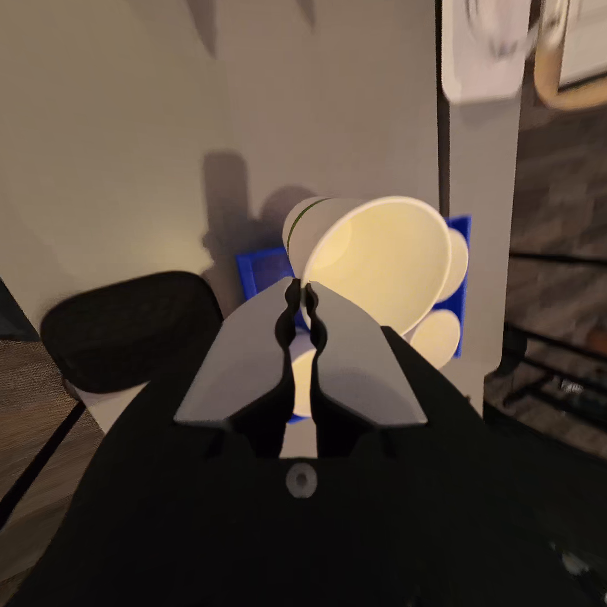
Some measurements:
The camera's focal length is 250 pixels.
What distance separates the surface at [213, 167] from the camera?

0.301 meters.

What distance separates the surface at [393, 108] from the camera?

0.356 meters.

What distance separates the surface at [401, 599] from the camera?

0.036 meters.

